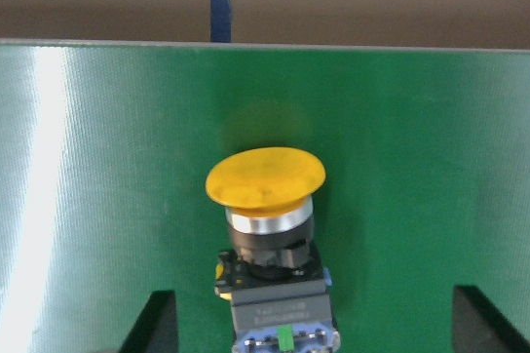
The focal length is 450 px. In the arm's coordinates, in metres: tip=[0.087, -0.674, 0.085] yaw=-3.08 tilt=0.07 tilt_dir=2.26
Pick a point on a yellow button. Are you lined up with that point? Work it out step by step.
Yellow button: at (261, 181)
Where the gripper would land: (311, 296)
Offset right in the image ≈ -0.016 m
Offset up in the image ≈ 0.042 m
Image right, in the arm's axes = (cos(yaw), sin(yaw)) = (cos(-3.08), sin(-3.08)) = (-0.998, -0.062)
Image up, in the arm's axes = (-sin(yaw), cos(yaw)) = (0.062, -0.998)
Move = offset right * image right + offset up * image up = -0.016 * (-0.998, -0.062) + 0.042 * (0.062, -0.998) = (0.019, -0.041) m
Goal = tip + move = (0.087, -0.674) + (0.019, -0.041) = (0.106, -0.715) m
Distance to move = sqrt(0.019^2 + (-0.041)^2) = 0.045 m
Lined up (within 0.02 m)? 0.045 >= 0.02, so no
